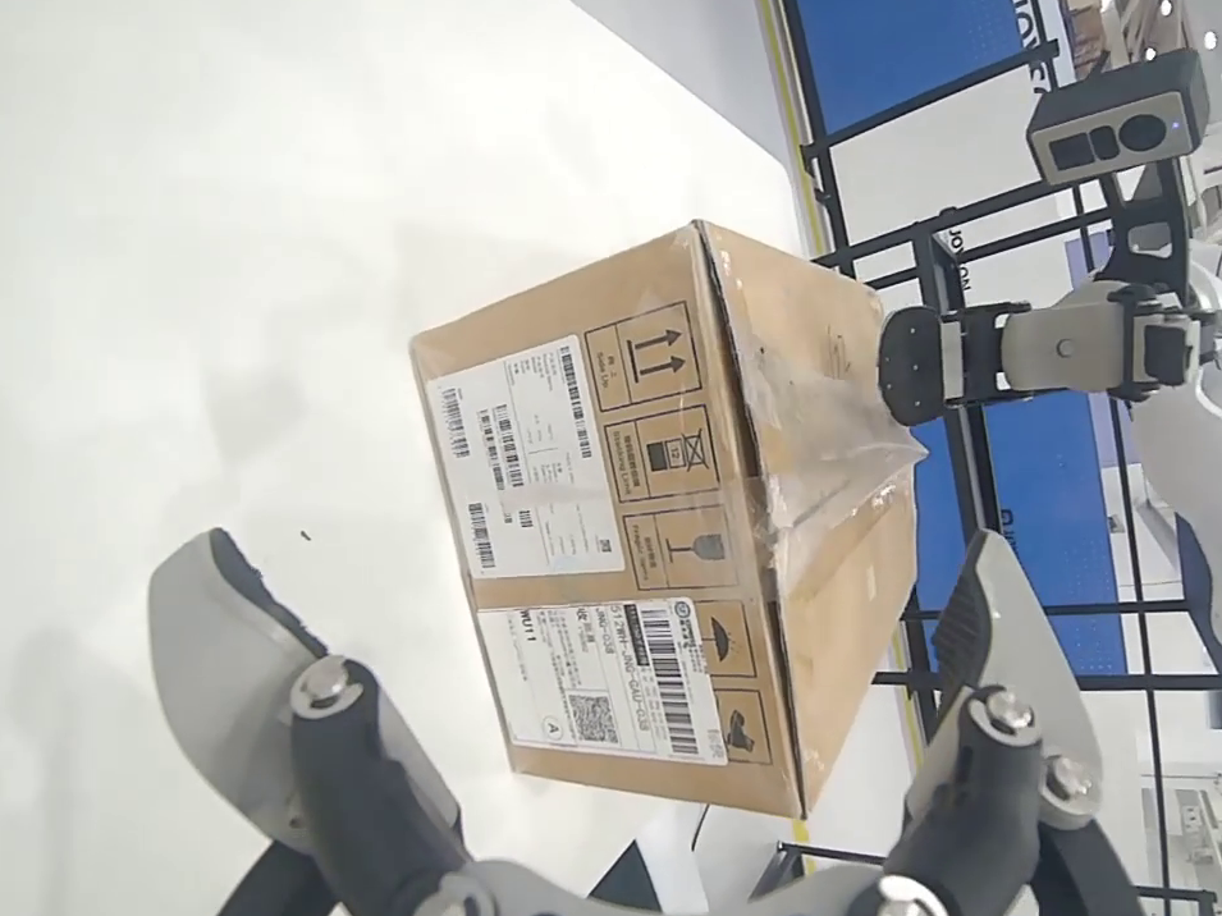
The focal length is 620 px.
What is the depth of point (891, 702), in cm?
313.5
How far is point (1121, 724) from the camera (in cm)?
286.3
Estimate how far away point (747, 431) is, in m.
0.23
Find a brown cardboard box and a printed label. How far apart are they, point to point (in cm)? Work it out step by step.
Brown cardboard box: pixel (674, 462), depth ≈ 24.1 cm
Printed label: pixel (521, 448), depth ≈ 27.5 cm
Difference in the image plane ≈ 7.0 cm
Depth difference = 27.5 − 24.1 = 3.4 cm
Straight-line distance = √(difference in the image plane² + depth difference²) = √(7.0² + 3.4²) = 7.8 cm
